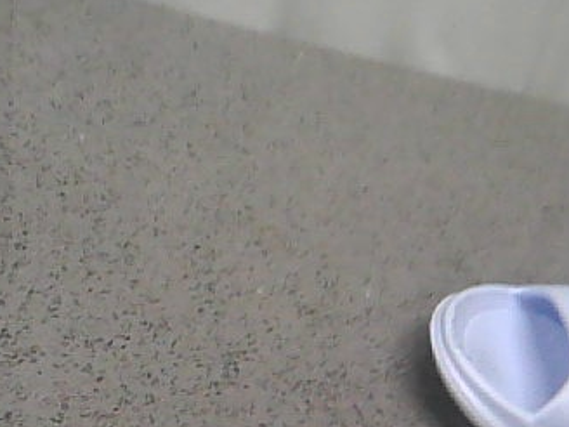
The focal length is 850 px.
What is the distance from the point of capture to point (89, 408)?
0.29 m

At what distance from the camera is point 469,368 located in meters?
0.31

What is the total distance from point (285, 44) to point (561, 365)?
13.09 inches

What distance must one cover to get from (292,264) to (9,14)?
0.26 meters

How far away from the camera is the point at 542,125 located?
590 mm

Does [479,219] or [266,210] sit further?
[479,219]

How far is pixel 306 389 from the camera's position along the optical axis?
32.9 centimetres

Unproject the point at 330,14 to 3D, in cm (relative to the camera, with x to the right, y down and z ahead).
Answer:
(3.2, -13.8, 60.6)

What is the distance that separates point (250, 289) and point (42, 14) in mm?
261

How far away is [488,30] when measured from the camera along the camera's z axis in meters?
0.61

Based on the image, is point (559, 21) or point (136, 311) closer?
point (136, 311)

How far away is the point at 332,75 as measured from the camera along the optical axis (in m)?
0.57

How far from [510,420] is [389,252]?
0.420 feet

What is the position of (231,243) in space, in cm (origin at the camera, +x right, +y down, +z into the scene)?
(-2.4, 1.4, 39.2)

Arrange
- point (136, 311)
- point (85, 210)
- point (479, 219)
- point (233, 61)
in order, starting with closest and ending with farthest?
point (136, 311), point (85, 210), point (479, 219), point (233, 61)

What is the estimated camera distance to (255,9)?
23.69 inches

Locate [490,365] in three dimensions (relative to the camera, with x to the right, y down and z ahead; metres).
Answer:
(0.079, 0.059, 0.329)

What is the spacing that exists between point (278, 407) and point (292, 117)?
230 mm

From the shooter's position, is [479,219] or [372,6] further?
[372,6]

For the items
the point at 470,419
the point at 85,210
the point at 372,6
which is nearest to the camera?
the point at 470,419

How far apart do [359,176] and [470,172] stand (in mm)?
77

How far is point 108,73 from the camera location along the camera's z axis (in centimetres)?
49.4

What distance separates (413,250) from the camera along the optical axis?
1.398 feet
